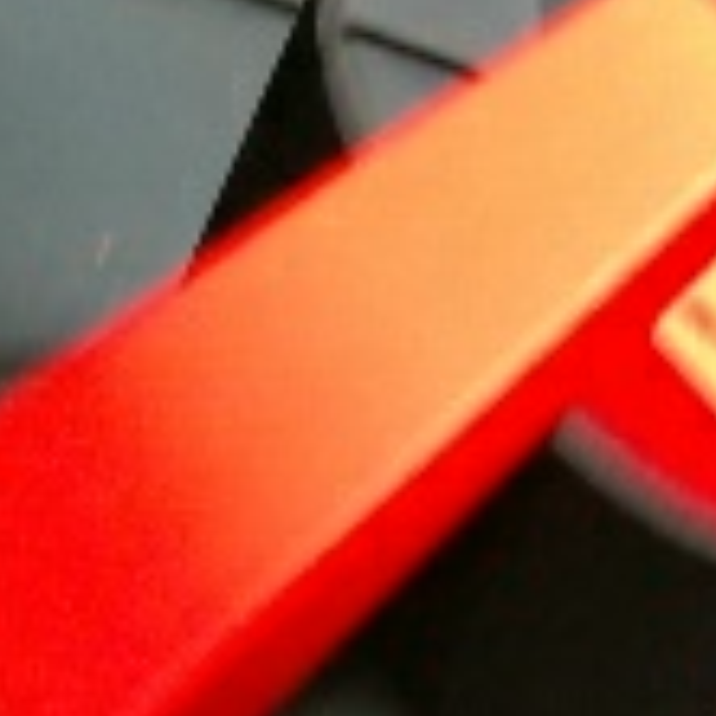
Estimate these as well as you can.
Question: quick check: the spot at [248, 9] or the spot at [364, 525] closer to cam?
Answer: The spot at [364, 525]

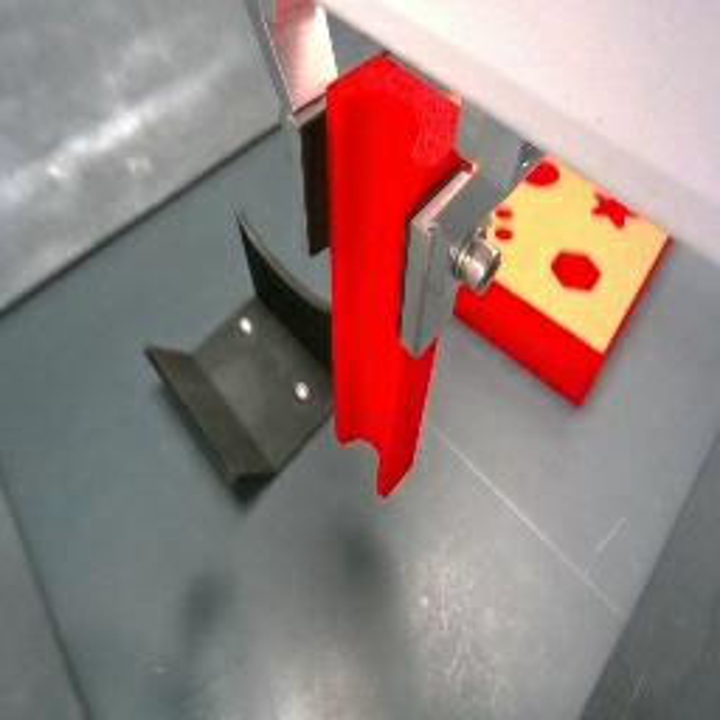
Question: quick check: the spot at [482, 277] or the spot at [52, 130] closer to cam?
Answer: The spot at [482, 277]

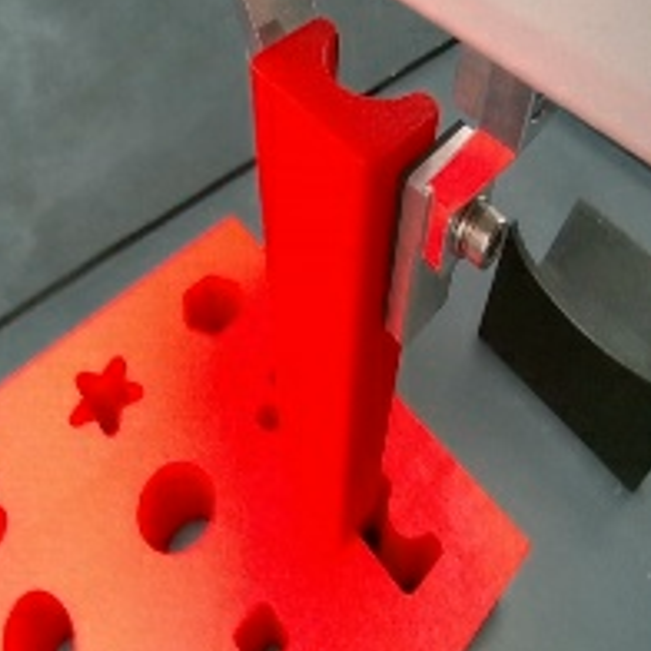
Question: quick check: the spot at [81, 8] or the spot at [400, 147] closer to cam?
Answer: The spot at [400, 147]

